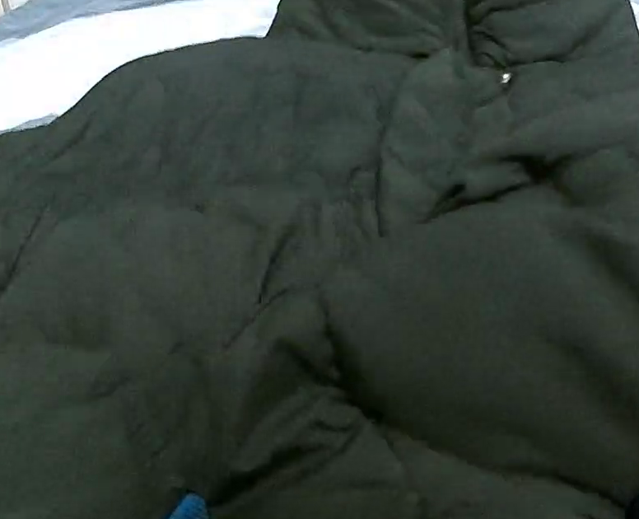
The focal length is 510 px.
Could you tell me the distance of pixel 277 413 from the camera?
0.12 metres

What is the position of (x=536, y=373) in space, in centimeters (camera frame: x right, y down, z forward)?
(4.8, 2.5, 10.2)

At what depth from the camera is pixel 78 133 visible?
0.23 metres

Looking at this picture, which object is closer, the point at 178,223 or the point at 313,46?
the point at 178,223

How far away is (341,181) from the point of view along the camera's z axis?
18.2 centimetres

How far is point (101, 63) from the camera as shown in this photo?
418 millimetres

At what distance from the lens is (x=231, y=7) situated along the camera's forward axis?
477 mm

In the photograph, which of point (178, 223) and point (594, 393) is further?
point (178, 223)

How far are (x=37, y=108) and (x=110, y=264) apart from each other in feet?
1.04

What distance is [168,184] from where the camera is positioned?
18.8cm

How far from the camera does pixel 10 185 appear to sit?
20.6 centimetres

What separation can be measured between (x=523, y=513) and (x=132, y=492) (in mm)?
88

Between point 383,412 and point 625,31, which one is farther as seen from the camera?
point 625,31

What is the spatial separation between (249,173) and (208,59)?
103 millimetres

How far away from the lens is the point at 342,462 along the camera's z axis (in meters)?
0.11

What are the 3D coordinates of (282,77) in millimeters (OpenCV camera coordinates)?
(-20, -86, 229)

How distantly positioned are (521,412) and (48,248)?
0.16 metres
